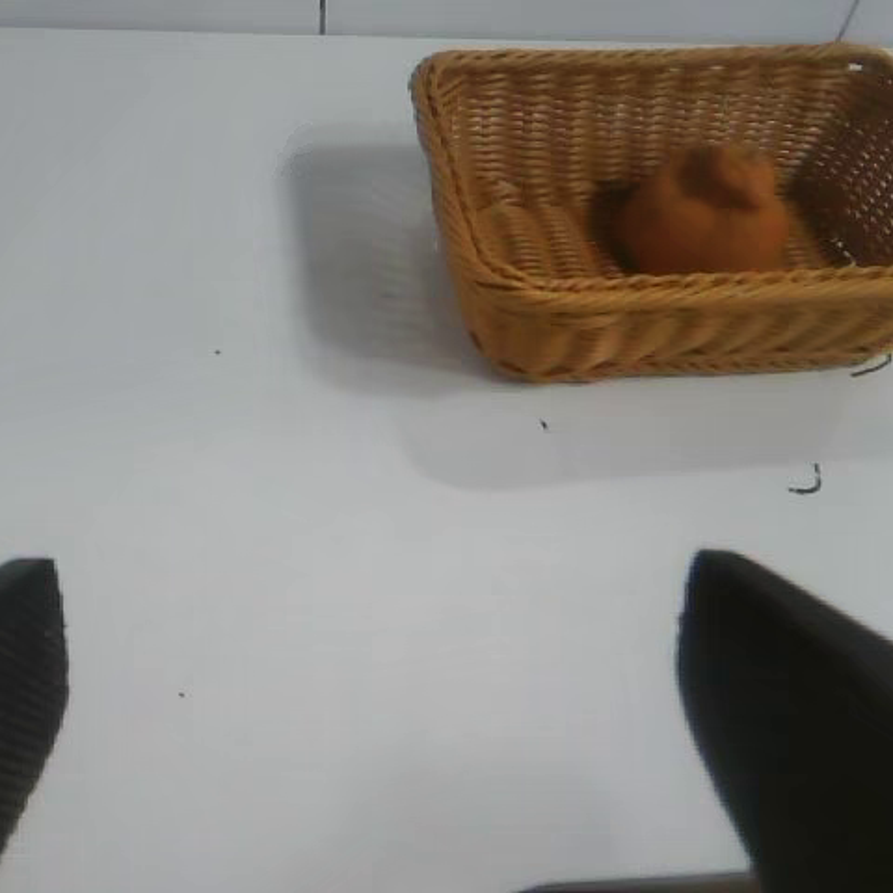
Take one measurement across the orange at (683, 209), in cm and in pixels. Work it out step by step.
Real span ~ 8.0 cm
Edges: (622, 209), (786, 209)
Span in pixels = 786 - 622 = 164 px
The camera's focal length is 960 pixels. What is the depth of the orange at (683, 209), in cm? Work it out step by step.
Distance from the camera = focal length * real span / span in pixels = 960 * 8.0 / 164 = 46.8 cm
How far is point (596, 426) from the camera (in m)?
0.46
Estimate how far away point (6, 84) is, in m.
0.61
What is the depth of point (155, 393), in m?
0.46
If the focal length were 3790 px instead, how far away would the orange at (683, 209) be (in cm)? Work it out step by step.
Distance from the camera = focal length * real span / span in pixels = 3790 * 8.0 / 164 = 184.9 cm
